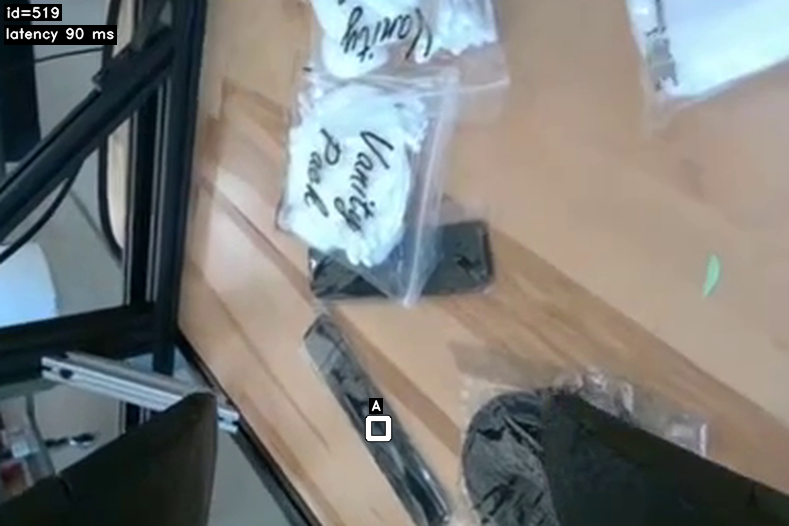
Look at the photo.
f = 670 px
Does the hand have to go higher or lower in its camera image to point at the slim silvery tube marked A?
Down
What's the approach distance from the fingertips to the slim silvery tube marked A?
0.200 meters
